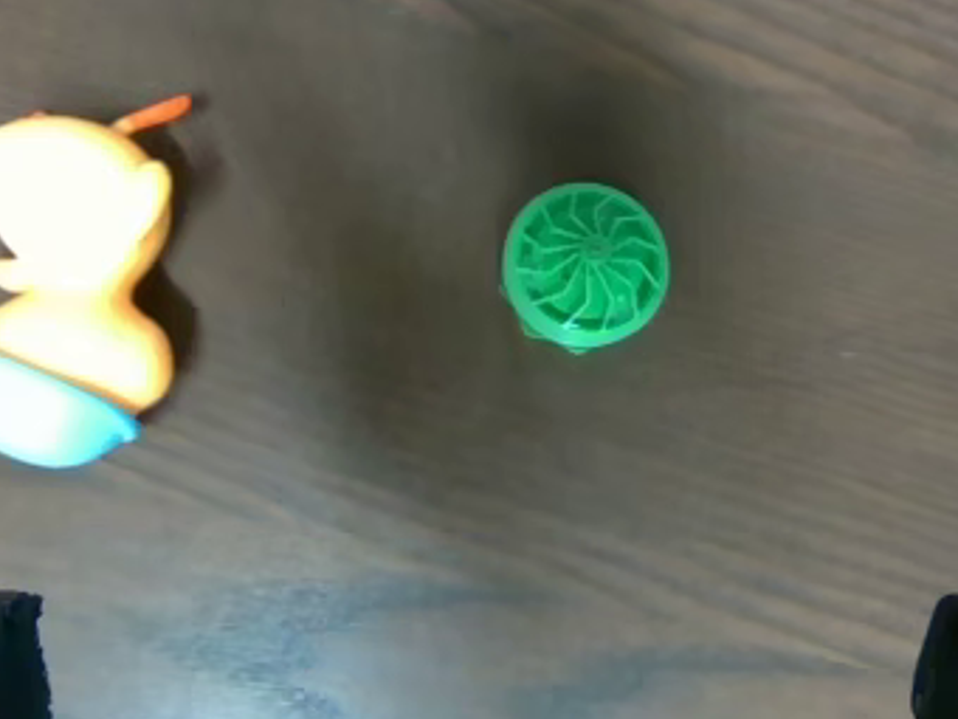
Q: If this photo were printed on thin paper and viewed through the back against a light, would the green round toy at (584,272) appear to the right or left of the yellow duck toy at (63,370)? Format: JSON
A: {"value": "left"}
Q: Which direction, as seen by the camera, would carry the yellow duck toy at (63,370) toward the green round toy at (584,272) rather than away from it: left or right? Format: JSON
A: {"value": "right"}
